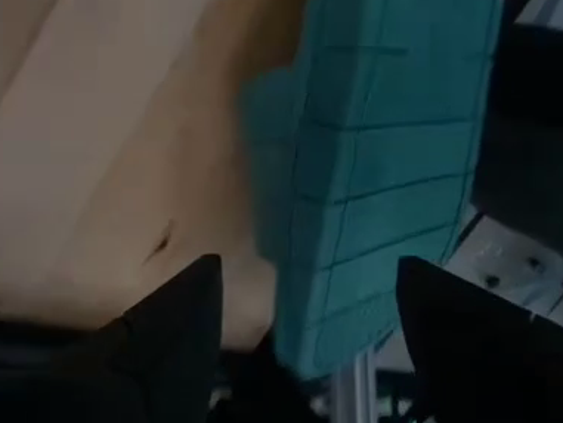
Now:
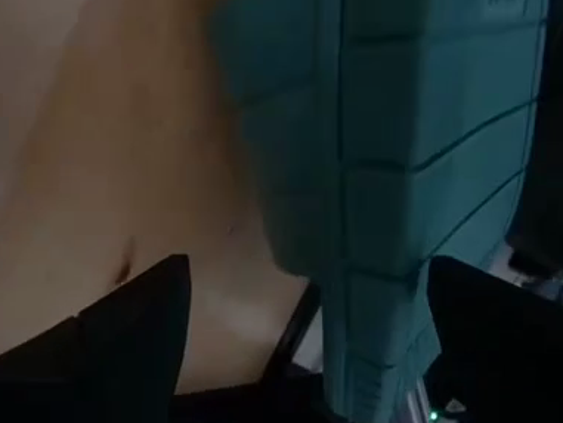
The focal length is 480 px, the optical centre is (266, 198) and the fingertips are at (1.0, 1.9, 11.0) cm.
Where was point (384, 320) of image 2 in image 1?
[305, 296]
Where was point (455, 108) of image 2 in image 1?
[376, 170]
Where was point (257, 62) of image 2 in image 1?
[260, 129]
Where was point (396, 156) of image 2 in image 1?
[320, 194]
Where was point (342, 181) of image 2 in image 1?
[292, 205]
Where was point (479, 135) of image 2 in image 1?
[402, 190]
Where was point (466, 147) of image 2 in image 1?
[385, 196]
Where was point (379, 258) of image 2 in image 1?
[306, 256]
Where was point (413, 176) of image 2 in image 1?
[328, 207]
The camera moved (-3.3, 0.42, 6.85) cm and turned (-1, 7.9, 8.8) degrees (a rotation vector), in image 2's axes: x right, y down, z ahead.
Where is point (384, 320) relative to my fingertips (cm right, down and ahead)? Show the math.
In image 1: (305, 296)
Lens distortion: small
Corrected for the turn = (305, 296) rotated by (1, -7.9, -8.8) degrees = (253, 285)
Shift in x = 253 - 384 = -131 px
Pixels from centre = 253 - 266 = -13 px
Depth = (focal length * move right - pixels from centre * move ahead) / shift = (480 * (-3.3) - (-13) * 6.85) / (-131) = (-1584 - (-89.05)) / (-131) = -1494.95 / (-131) = 11.4 cm
Right of the camera = (x - centre x) * depth / focal length = (384 - 266) * 11.4 / 480 = 2.8 cm
Down from the camera = (y - centre y) * depth / focal length = (320 - 198) * 11.4 / 480 = 2.9 cm
From the fingertips = (right, down, depth) - fingertips = (2.8, 2.9, 11.4) - (1.0, 1.9, 11.0) = (1.8, 1.0, 0.4) cm
Between the fingers? maybe
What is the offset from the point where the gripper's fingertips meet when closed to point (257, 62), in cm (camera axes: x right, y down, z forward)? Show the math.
In image 1: (260, 129)
Lens distortion: small
Corrected for the turn = (260, 129) rotated by (1, -7.9, -8.8) degrees = (182, 126)
Shift in x = 182 - 257 = -75 px
Pixels from centre = 182 - 266 = -84 px
Depth = (focal length * move right - pixels from centre * move ahead) / shift = (480 * (-3.3) - (-84) * 6.85) / (-75) = (-1584 - (-575.4)) / (-75) = -1008.6 / (-75) = 13.4 cm
Right of the camera = (x - centre x) * depth / focal length = (257 - 266) * 13.4 / 480 = -0.3 cm
Down from the camera = (y - centre y) * depth / focal length = (62 - 198) * 13.4 / 480 = -3.8 cm
From the fingertips = (right, down, depth) - fingertips = (-0.3, -3.8, 13.4) - (1.0, 1.9, 11.0) = (-1.3, -5.7, 2.4) cm
Between the fingers? no
